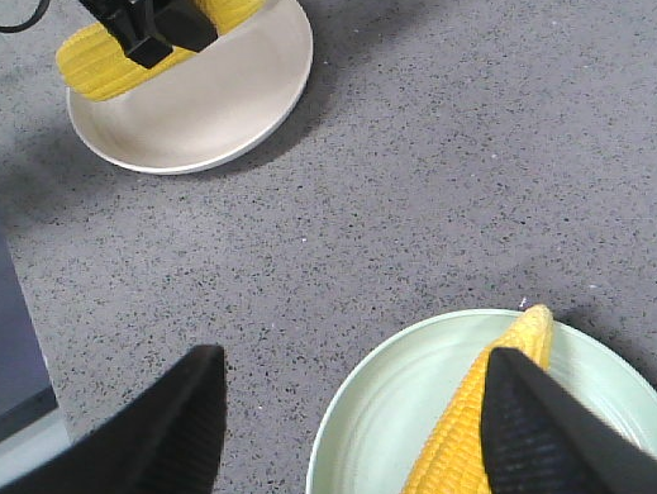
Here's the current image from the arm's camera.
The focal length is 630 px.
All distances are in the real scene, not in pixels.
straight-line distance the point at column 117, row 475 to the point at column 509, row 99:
420 mm
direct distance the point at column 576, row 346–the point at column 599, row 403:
33 mm
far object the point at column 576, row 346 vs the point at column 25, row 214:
The point at column 25, row 214
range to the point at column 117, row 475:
75 mm
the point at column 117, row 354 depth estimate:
412 mm
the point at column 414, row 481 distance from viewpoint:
306 mm
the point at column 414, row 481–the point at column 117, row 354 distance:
211 mm
